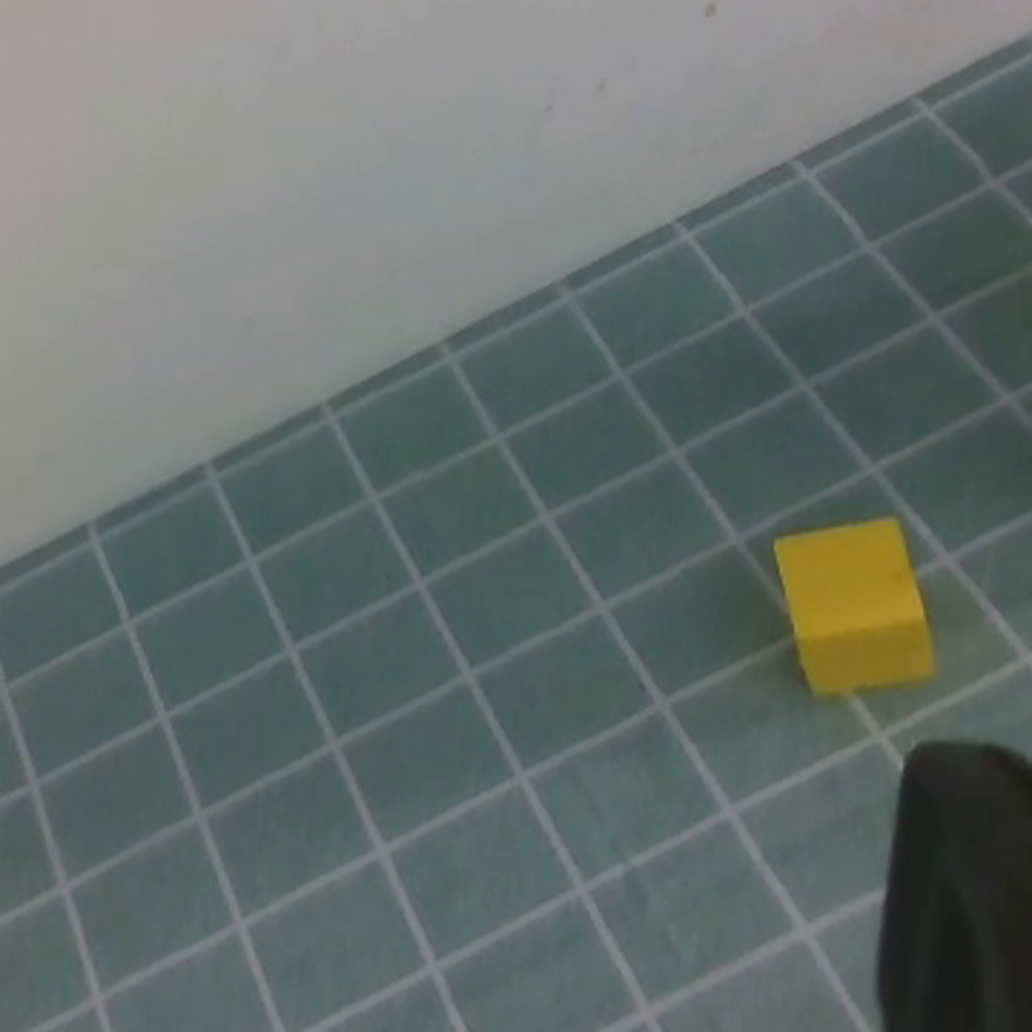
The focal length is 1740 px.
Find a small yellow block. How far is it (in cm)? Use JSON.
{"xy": [849, 580], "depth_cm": 50.6}
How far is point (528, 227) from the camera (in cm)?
64.1
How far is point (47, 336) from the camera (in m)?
0.59
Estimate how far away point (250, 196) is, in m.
0.58
